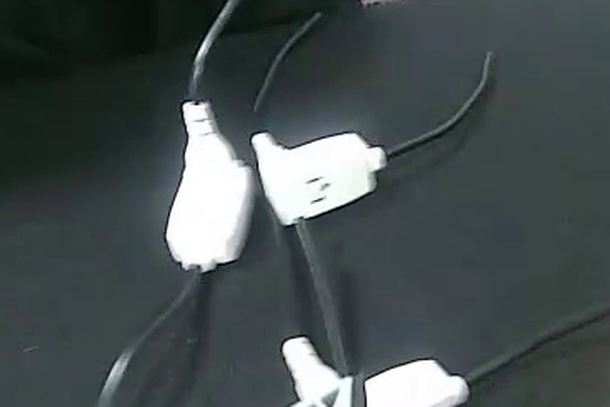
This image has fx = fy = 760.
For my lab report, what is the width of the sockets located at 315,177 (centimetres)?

3.3cm or so.

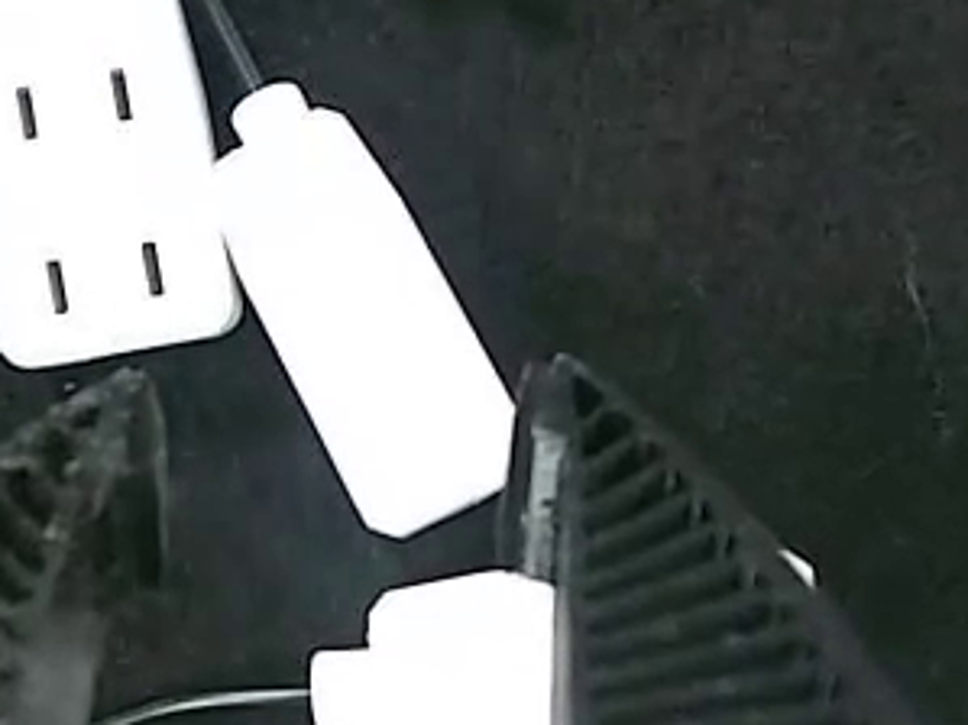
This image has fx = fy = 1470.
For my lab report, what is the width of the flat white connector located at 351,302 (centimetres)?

2.1cm or so.

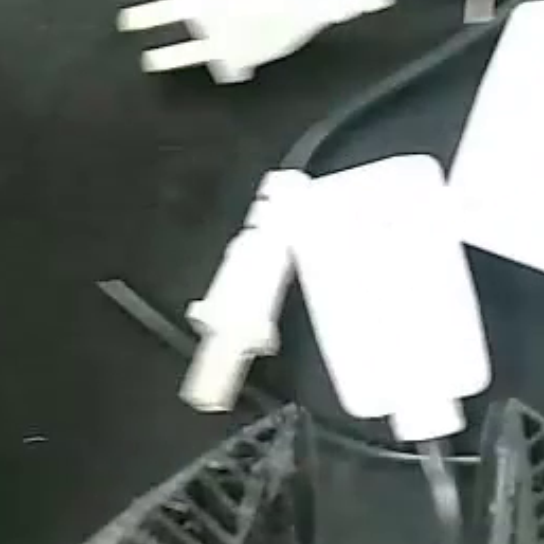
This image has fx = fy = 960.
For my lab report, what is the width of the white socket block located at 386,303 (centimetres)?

3.2cm or so.

